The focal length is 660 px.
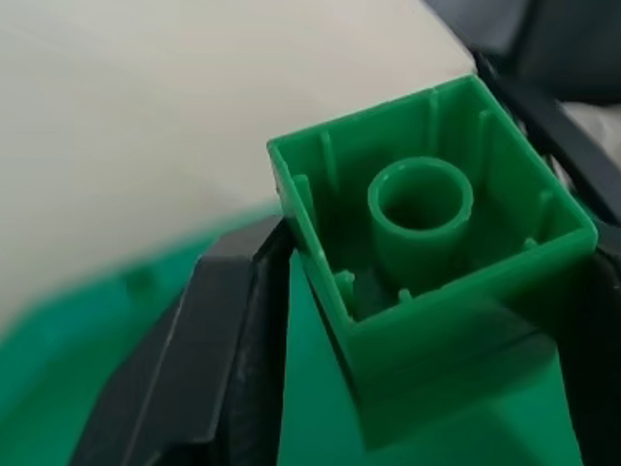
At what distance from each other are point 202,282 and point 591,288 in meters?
0.045

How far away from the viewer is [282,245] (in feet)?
0.284

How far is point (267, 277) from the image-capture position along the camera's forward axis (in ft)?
0.258

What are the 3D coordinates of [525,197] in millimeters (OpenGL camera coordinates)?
(28, 5, -84)

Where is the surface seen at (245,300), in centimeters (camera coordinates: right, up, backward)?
(-0.7, -0.7, -7.2)

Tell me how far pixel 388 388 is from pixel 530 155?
35mm

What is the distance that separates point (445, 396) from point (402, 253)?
0.071 ft

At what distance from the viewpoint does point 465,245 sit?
90mm

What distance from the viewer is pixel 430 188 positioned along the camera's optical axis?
9.2cm

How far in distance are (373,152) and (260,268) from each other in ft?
0.093

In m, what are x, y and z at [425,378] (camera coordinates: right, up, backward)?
(0.015, -0.019, -0.086)

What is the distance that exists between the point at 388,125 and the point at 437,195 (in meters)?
0.012

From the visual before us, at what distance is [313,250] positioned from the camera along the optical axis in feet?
0.261

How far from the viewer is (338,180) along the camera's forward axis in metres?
0.097

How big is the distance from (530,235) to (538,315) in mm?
11

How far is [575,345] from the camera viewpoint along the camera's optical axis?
0.082 metres

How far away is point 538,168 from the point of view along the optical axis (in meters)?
0.080

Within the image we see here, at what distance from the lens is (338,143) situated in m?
0.094
